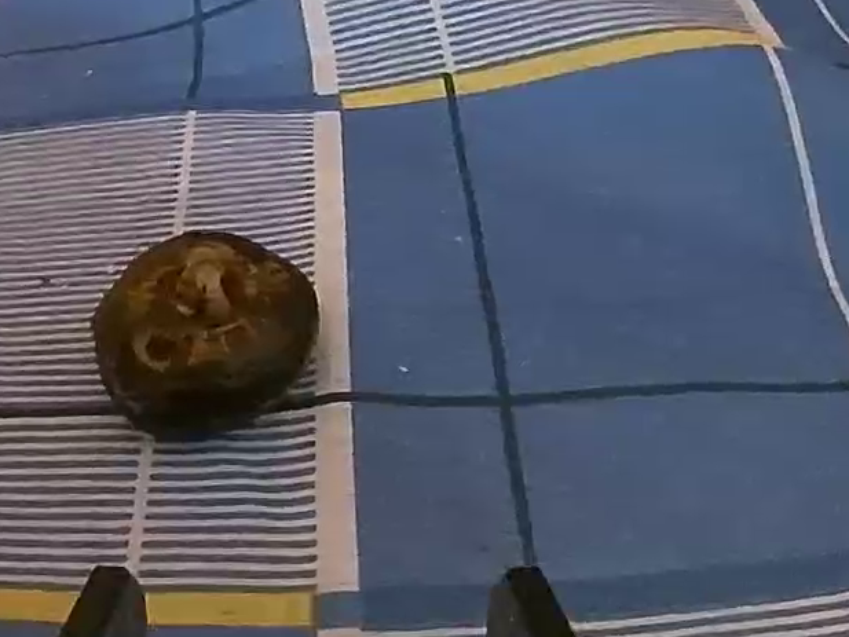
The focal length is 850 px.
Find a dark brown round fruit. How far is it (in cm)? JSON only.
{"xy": [207, 326], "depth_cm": 16.8}
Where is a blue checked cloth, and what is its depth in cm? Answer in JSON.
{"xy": [772, 271], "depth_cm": 19.5}
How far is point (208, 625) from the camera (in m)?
0.151
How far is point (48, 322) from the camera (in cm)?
20.1
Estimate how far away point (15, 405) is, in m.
0.185
